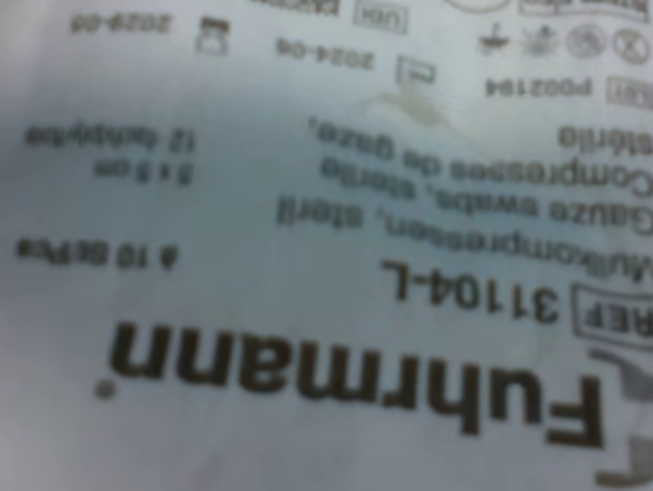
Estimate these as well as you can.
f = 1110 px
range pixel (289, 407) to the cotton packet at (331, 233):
1.4 cm.
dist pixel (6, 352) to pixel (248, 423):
1.8 cm.
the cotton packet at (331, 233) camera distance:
8.3 cm.
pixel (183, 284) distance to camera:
8.1 cm.
